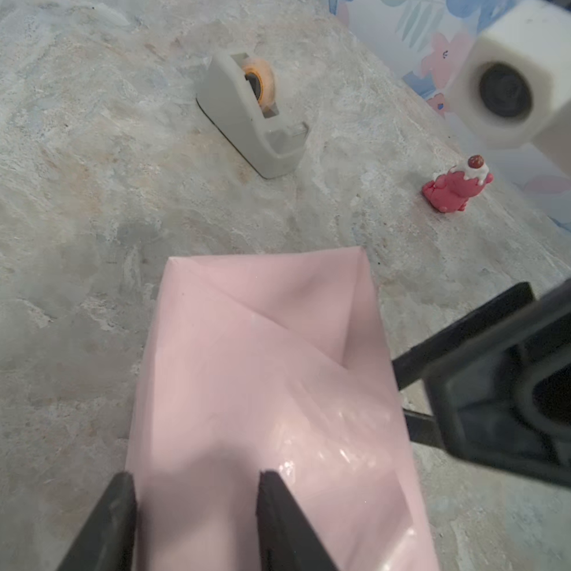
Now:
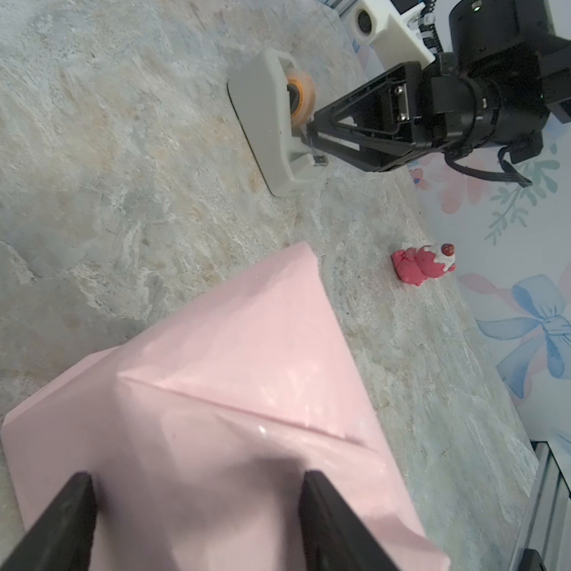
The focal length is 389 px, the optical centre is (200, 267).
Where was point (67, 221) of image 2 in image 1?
[70, 266]
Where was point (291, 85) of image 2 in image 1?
[249, 73]
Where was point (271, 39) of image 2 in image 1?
[233, 41]
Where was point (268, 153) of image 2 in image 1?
[249, 142]
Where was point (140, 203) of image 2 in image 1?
[132, 230]
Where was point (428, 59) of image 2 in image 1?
moved
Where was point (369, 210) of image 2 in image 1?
[383, 156]
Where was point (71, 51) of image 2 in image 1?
[47, 129]
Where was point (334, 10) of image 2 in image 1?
out of view
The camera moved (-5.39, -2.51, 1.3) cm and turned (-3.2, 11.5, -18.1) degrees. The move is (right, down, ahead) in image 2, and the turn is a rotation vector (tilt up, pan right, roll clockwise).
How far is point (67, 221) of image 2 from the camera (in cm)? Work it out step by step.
In image 1: (70, 266)
Lens distortion: small
Corrected for the turn = (70, 266) rotated by (3.2, -11.5, 18.1) degrees = (-13, 186)
Disparity in x = -13 - 67 = -80 px
Pixels from centre = -13 - 200 = -213 px
Depth = (focal length * move right - pixels from centre * move ahead) / disparity = (389 * (-5.39) - (-213) * 1.3) / (-80) = (-2096.71 - (-276.9)) / (-80) = -1819.81 / (-80) = 22.7 cm
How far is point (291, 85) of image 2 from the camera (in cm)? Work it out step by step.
In image 1: (249, 73)
Lens distortion: small, but non-square pixels can throw off triangulation
Depth ~ 34.7 cm
